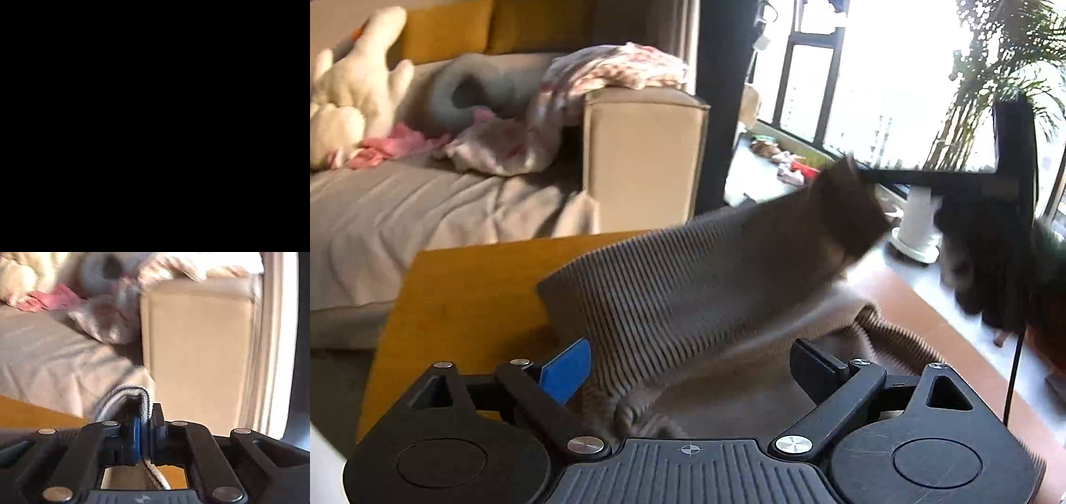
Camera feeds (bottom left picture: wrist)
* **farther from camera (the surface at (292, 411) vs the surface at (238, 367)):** The surface at (292, 411).
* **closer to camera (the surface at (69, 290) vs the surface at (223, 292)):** The surface at (223, 292).
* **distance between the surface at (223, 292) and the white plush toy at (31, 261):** 103.9 centimeters.
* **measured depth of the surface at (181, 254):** 58.4 centimeters.
